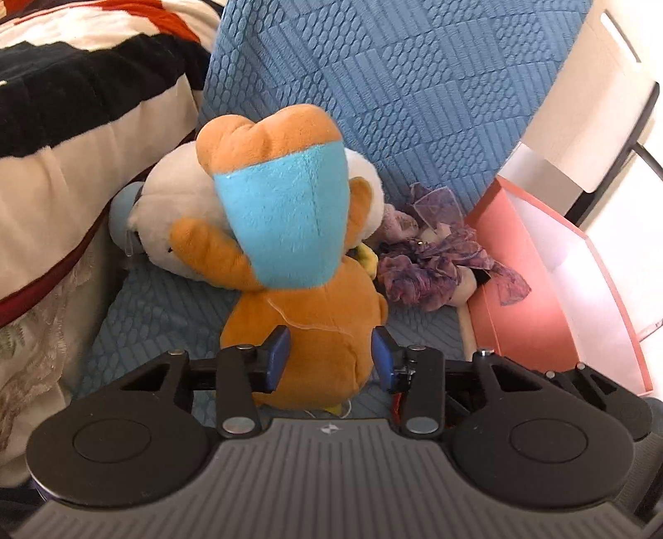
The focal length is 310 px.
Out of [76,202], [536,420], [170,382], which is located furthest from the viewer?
[76,202]

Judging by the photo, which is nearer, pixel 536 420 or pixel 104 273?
pixel 536 420

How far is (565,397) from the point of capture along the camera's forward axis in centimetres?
6.1

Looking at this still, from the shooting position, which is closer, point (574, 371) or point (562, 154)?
point (574, 371)

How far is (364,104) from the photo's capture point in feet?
0.957

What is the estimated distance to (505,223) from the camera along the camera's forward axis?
0.347 m

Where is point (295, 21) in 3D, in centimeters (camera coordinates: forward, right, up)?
(23.1, -3.6, 23.3)

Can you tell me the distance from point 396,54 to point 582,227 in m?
0.639

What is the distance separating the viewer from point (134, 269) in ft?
0.791

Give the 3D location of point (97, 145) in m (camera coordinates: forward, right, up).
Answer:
(0.172, -0.176, 0.089)

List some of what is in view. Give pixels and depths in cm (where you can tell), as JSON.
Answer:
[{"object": "white plush", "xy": [174, 216]}, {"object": "blue quilted backrest", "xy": [394, 83], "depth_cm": 27.6}, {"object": "light-blue cap", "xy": [289, 265]}, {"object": "striped blanket", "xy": [83, 124], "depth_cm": 15.2}]

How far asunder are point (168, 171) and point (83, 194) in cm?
7.0

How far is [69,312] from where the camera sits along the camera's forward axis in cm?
16.2

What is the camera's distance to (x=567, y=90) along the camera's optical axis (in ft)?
0.988

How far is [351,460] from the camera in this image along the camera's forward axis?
0.172ft

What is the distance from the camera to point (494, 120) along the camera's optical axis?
0.291 metres

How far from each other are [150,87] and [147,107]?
0.065ft

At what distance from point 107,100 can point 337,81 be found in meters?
0.217
